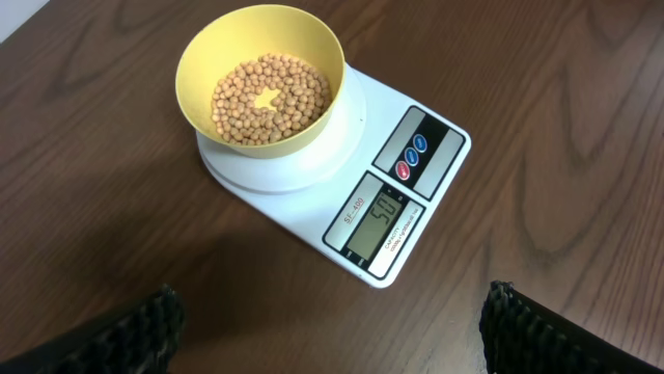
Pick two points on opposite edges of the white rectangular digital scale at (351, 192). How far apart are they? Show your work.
Real size ≈ 15.0 cm
Opposite edges: (283, 227), (374, 80)
Size in pixels = sqrt((374 - 283)^2 + (227 - 80)^2) = 173 px
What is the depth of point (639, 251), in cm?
26.0
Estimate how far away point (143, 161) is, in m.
0.305
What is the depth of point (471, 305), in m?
0.251
